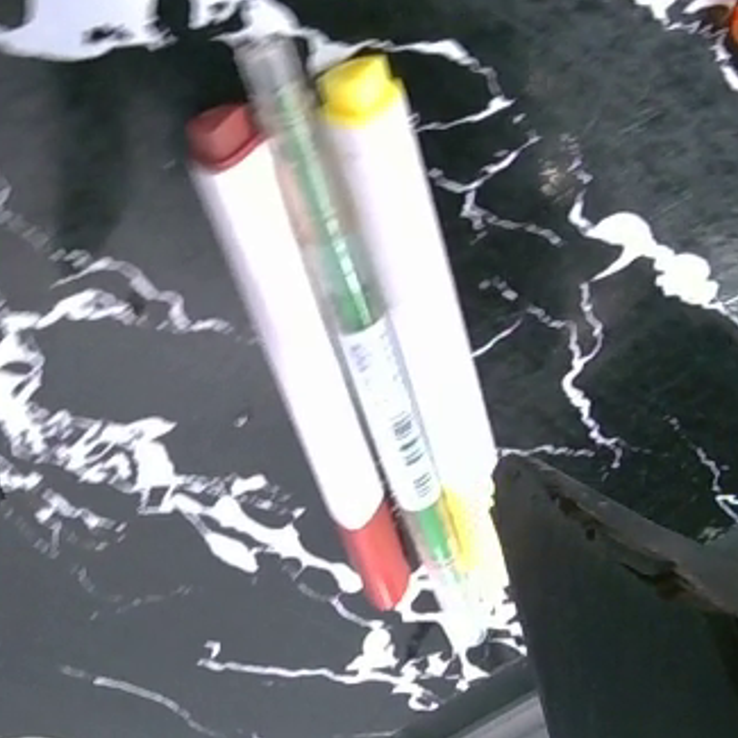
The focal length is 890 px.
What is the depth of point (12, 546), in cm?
21.6
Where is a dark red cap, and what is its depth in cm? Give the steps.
Position in the image: (223, 132)
Opposite edges: (192, 150), (254, 122)
Span in pixels = sqrt((254 - 192)^2 + (150 - 122)^2) = 68 px
Actual span: about 1.1 cm
Depth = focal length * actual span / span in pixels = 890 * 1.1 / 68 = 14.4 cm
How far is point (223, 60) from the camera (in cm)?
14.2
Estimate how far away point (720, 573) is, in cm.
9.3
